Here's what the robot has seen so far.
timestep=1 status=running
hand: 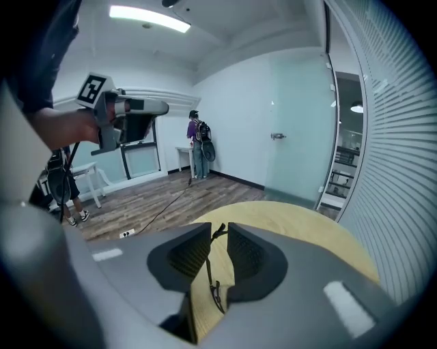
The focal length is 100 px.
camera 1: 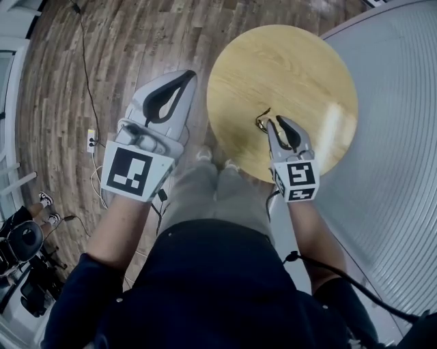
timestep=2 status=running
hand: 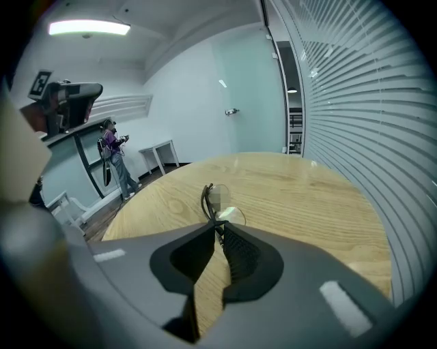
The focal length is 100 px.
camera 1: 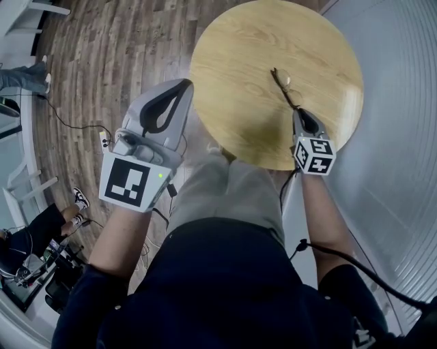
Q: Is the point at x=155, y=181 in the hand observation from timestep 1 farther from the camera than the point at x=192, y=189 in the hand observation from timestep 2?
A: Yes.
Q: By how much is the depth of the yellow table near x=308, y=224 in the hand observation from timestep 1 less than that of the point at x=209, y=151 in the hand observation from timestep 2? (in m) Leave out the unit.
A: 1.79
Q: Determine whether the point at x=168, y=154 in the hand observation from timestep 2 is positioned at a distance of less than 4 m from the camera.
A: Yes.
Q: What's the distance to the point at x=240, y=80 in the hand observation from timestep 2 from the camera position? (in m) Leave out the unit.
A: 1.18
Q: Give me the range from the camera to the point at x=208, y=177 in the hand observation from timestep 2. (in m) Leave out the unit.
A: 0.28
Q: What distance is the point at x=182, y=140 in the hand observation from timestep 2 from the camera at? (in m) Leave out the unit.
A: 2.23
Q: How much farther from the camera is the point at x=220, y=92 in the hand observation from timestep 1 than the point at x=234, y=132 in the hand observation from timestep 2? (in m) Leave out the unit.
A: 0.25
